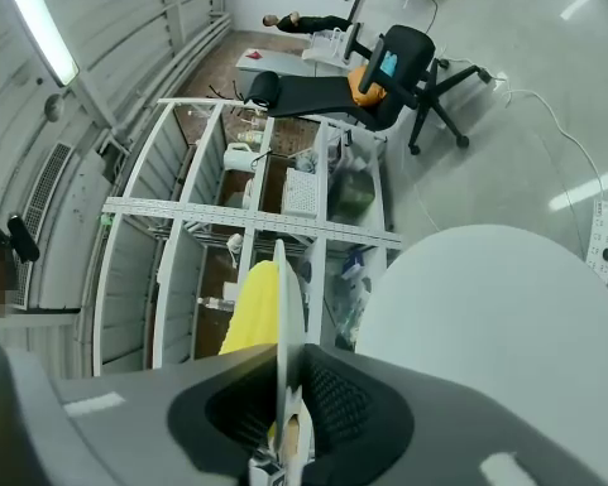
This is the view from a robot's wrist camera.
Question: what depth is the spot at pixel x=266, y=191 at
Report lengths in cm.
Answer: Approx. 172.0 cm

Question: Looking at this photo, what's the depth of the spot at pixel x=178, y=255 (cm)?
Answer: Approx. 95.4 cm

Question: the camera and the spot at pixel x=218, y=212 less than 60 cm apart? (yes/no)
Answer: No

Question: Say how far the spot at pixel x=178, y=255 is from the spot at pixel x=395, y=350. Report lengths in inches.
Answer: Approx. 43.1 in

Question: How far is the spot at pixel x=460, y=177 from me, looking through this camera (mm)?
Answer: Approx. 766 mm

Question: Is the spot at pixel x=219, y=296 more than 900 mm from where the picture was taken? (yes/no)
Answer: Yes

